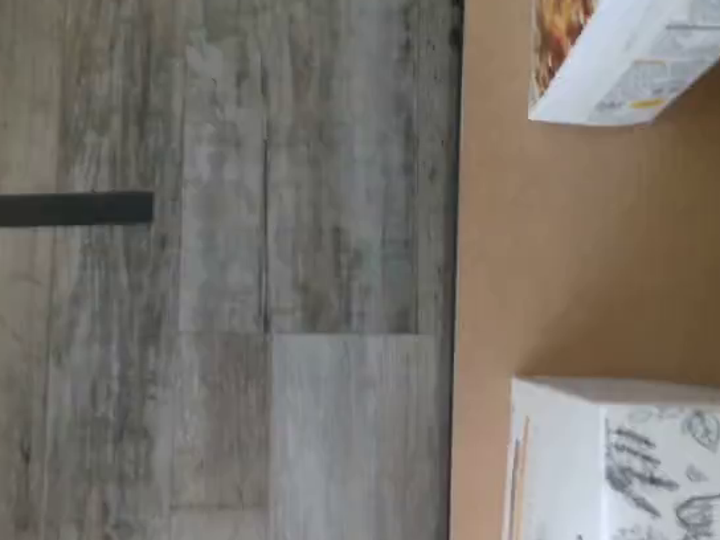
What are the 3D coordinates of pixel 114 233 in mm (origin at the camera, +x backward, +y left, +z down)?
(-460, 139, -20)

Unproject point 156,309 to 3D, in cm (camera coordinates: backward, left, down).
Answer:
(-45.3, 11.4, 2.2)

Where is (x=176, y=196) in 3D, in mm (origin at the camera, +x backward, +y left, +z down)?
(-460, 104, -42)

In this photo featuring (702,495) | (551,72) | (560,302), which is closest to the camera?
(702,495)

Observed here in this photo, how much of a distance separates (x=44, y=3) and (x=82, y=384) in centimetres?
22.1

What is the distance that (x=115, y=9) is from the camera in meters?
0.474

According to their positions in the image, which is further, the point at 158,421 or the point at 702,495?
the point at 158,421

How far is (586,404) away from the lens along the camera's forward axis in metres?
0.204

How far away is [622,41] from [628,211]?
0.384 ft

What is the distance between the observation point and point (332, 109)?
0.462 metres

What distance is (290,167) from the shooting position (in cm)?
45.9

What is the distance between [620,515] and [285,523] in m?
0.284

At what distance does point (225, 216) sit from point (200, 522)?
0.557ft

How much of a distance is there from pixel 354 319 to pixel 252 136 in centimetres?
12.0

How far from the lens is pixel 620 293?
36.9 cm

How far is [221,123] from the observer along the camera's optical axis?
18.25 inches

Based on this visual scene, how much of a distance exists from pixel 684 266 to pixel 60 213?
336 mm

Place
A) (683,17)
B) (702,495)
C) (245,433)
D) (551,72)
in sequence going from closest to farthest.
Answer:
(702,495) < (683,17) < (551,72) < (245,433)

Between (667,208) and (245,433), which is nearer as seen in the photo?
(667,208)

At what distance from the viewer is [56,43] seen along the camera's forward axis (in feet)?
1.556

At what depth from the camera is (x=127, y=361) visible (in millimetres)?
451

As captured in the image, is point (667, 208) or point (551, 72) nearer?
point (551, 72)

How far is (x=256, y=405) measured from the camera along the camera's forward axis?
445mm
